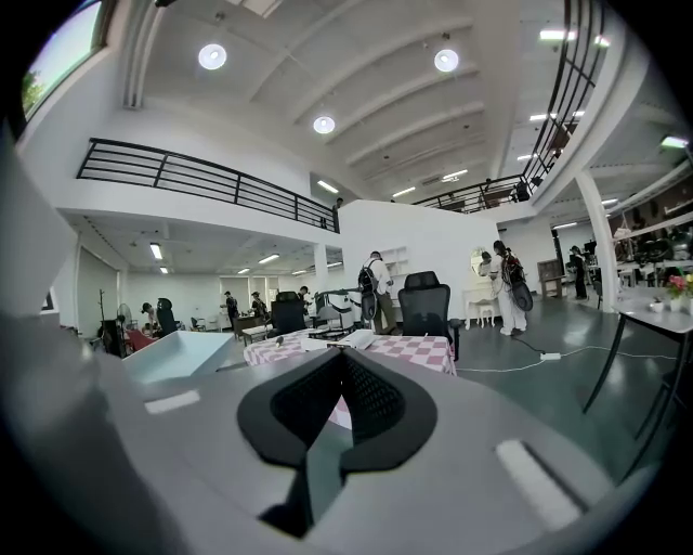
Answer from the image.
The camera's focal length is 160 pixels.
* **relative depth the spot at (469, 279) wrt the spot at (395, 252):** -0.96 m
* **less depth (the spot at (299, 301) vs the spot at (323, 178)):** The spot at (299, 301)
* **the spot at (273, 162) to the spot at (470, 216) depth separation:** 0.76 m
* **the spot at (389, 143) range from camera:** 5.24 m
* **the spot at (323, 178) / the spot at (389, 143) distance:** 2.94 m
